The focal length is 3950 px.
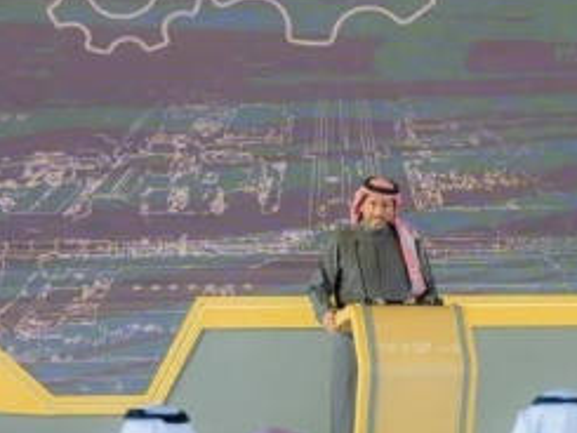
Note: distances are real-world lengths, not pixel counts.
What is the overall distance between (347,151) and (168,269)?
0.89 metres

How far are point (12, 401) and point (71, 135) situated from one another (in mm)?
1114

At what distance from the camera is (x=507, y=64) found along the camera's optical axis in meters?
16.4

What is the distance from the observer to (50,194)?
16.2 meters

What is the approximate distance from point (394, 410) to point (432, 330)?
0.29 m

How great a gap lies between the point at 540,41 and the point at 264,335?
1.68m

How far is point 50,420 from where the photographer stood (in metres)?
16.2

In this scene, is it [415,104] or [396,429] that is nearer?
[396,429]

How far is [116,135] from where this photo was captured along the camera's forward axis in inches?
639

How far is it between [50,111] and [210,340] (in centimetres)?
114

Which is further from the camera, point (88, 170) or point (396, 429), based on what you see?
point (88, 170)

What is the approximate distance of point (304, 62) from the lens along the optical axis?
16.4 meters

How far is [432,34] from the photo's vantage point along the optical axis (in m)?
16.4

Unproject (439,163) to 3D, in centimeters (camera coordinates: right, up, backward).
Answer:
(63, 22, -1640)

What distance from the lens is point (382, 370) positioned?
42.2 ft

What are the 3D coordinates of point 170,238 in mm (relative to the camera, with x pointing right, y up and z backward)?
(-482, -92, -16230)

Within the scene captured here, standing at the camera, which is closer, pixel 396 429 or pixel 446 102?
pixel 396 429

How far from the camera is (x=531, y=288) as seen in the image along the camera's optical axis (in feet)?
53.7

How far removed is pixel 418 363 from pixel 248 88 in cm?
360

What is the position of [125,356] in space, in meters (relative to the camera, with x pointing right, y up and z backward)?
(-0.67, -0.57, -16.23)

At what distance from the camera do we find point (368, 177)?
16.3 m
